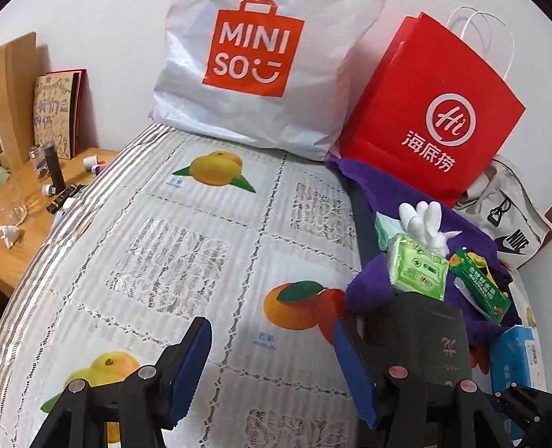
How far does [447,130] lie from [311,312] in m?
0.326

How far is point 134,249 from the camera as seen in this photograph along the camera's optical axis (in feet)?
0.584

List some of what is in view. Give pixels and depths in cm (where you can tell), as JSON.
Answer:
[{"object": "grey Nike bag", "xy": [513, 218]}, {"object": "white MINISO bag", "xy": [251, 68], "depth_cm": 21.8}, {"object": "drinking glass", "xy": [12, 206]}, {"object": "red paper bag", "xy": [434, 111], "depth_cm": 28.3}]

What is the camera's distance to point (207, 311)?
0.166 metres

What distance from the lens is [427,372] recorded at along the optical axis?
118 millimetres

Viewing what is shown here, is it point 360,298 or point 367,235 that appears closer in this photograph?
point 360,298

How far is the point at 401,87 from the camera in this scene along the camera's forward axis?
0.278 metres

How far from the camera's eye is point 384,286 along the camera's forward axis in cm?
18.7

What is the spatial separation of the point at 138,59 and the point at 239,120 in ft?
1.047

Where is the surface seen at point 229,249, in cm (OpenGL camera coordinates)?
(-3.9, -2.1, -20.7)

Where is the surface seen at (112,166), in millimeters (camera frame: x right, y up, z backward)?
(-174, 68, -228)

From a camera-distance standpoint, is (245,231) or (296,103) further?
(296,103)

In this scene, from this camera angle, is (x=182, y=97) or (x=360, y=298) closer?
(x=360, y=298)

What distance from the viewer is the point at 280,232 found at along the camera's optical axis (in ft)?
0.782

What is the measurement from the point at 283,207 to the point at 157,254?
13.4cm

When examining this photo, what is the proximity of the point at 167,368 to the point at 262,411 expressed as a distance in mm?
99

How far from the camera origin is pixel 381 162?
36.2 cm

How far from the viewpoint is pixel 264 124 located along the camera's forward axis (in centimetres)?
27.3
